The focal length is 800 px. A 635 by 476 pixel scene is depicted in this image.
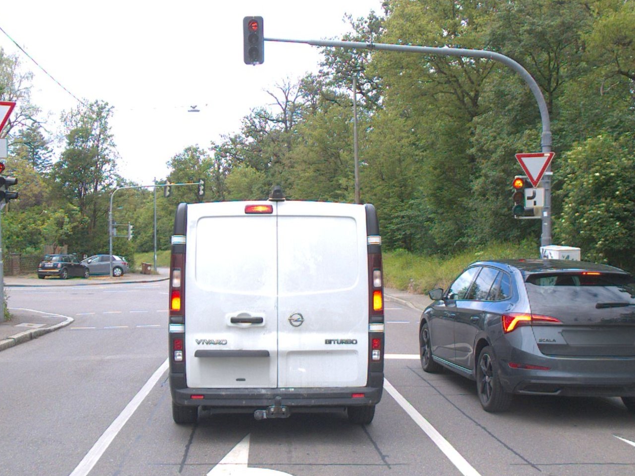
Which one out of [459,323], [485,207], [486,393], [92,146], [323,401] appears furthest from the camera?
[92,146]

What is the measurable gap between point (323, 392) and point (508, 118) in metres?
21.3

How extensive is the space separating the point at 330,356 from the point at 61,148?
2724 inches

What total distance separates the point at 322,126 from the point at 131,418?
62.0 m

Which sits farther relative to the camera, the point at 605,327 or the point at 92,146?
the point at 92,146

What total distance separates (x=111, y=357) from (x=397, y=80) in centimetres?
2495

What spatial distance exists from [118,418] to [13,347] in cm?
689

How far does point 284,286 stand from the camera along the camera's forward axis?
6.51 m

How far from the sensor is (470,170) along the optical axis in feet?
114

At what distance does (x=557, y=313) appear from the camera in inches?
291

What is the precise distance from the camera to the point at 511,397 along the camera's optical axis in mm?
7804

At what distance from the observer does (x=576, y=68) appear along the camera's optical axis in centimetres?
2631

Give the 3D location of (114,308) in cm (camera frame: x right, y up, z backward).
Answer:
(-576, -191, -2243)

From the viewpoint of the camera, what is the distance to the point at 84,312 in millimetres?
21538

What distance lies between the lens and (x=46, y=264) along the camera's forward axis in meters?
46.0

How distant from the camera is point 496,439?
6958mm

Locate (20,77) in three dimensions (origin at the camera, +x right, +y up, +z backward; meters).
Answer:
(-24.80, 12.70, -65.64)

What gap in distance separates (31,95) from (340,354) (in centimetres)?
6424

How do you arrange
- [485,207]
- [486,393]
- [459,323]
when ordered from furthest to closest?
[485,207]
[459,323]
[486,393]

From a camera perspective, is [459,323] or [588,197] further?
[588,197]

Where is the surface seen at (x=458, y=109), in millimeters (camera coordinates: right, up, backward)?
(6477, 5645, -37355)

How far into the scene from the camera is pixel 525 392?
7442 mm

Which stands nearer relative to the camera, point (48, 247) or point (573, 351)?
point (573, 351)
